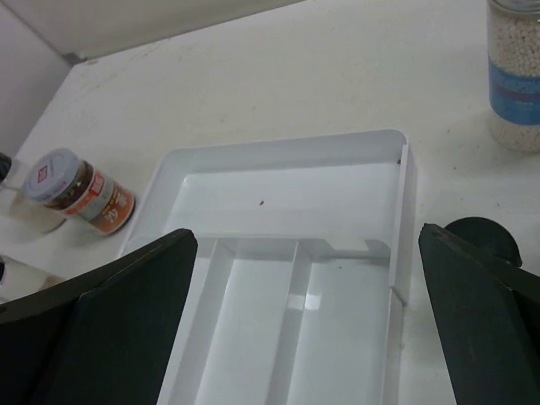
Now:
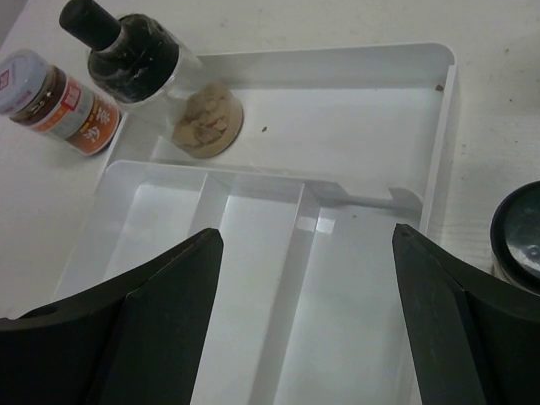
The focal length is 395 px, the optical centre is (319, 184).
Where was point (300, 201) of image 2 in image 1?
[295, 258]
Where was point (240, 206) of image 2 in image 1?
[244, 268]
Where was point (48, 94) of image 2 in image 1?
[78, 183]
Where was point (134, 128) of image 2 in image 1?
[150, 208]
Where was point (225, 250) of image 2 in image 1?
[232, 306]
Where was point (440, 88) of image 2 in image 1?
[399, 162]
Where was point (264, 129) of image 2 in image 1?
[262, 202]
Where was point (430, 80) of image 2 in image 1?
[391, 157]
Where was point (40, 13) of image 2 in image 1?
[59, 116]
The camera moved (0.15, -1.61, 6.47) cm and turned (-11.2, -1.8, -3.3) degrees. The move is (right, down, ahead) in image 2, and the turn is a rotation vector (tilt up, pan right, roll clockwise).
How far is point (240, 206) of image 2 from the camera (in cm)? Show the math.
Match in image 1: (244, 268)
Lens distortion: small
With the camera's turn undone = (244, 268) rotated by (11.2, 1.8, 3.3) degrees = (256, 185)
Shift in y = 185 − 206 = -21 px
Pixels from centre = 185 − 184 = 1 px
Depth = (focal length × move down − pixels from centre × move ahead) / shift = (395 × (-1.61) − 1 × 6.47) / (-21) = (-635.95 − 6.47) / (-21) = -642.42 / (-21) = 30.6 cm
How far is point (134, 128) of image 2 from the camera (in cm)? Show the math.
Match in image 1: (150, 208)
Lens distortion: small
With the camera's turn undone = (150, 208) rotated by (11.2, 1.8, 3.3) degrees = (164, 121)
Shift in x = 164 − 134 = 30 px
Pixels from centre = 164 − 319 = -155 px
Depth = (focal length × move right − pixels from centre × move ahead) / shift = (395 × 0.15 − (-155) × 6.47) / 30 = (59.25 − (-1002.85)) / 30 = 1062.1 / 30 = 35.4 cm
